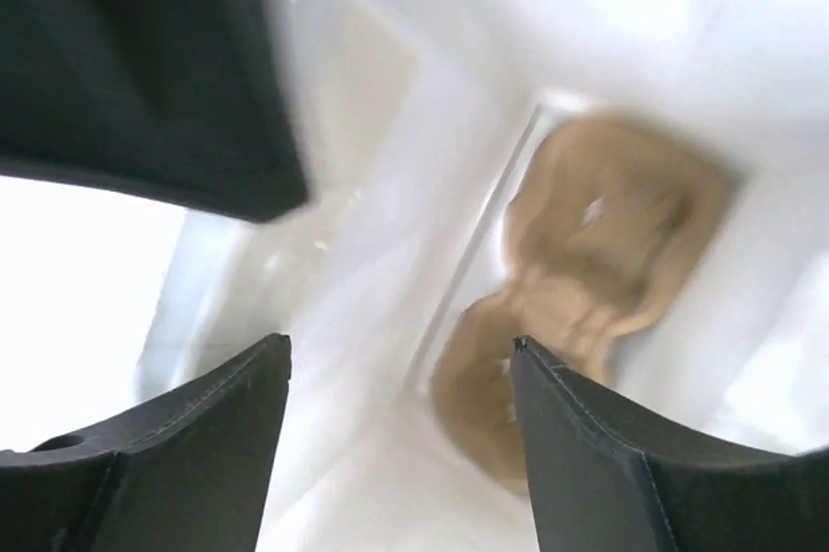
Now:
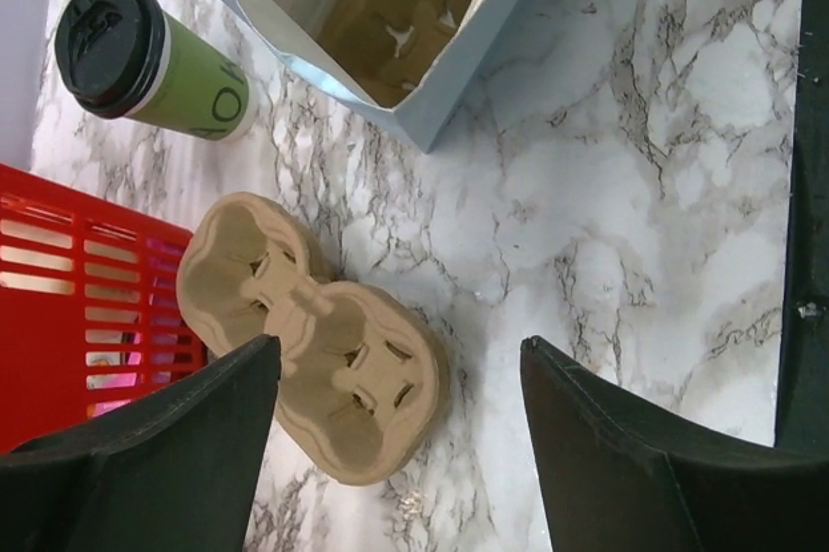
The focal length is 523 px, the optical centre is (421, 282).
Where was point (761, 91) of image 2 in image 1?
out of view
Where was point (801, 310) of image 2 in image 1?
out of view
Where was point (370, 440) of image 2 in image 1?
out of view
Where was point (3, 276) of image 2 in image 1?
out of view
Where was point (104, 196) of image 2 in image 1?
hidden
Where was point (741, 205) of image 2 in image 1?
out of view
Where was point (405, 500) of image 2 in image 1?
out of view
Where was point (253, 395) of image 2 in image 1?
on the gripper
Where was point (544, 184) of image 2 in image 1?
hidden
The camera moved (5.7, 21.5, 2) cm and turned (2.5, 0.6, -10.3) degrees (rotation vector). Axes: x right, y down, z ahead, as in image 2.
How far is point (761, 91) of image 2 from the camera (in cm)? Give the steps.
Same point in image 1: out of view, so can't triangulate
Estimated depth ≈ 27.7 cm
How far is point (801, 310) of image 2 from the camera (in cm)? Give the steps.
Same point in image 1: out of view, so can't triangulate
Estimated depth ≈ 26.3 cm
